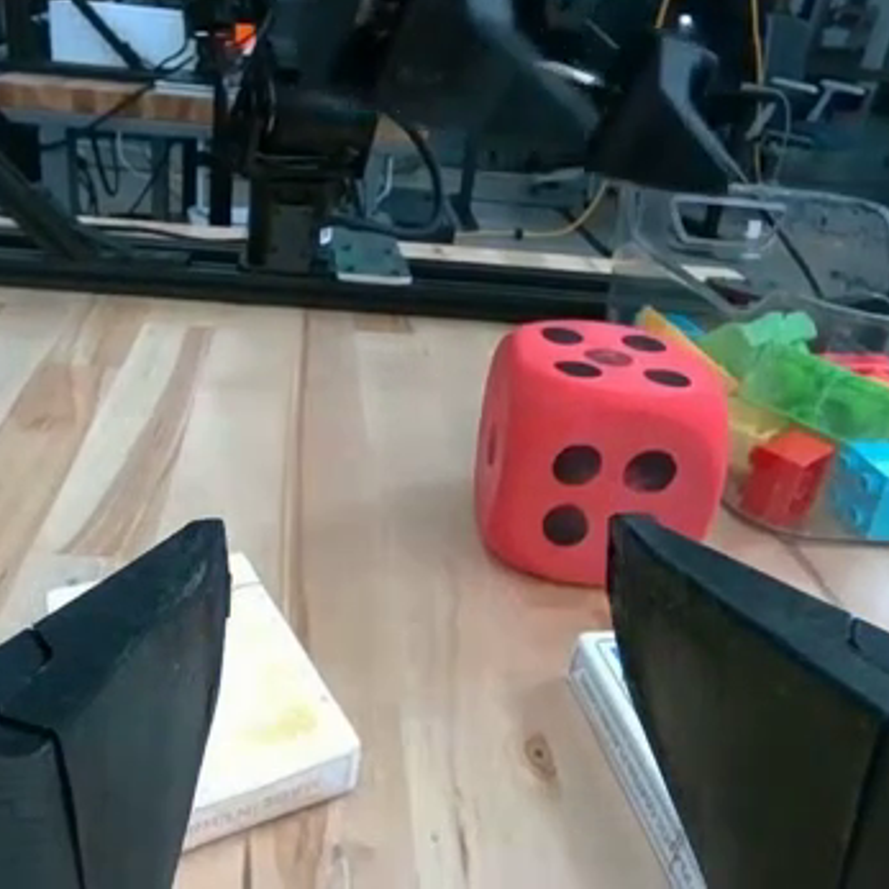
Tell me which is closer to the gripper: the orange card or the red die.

the orange card

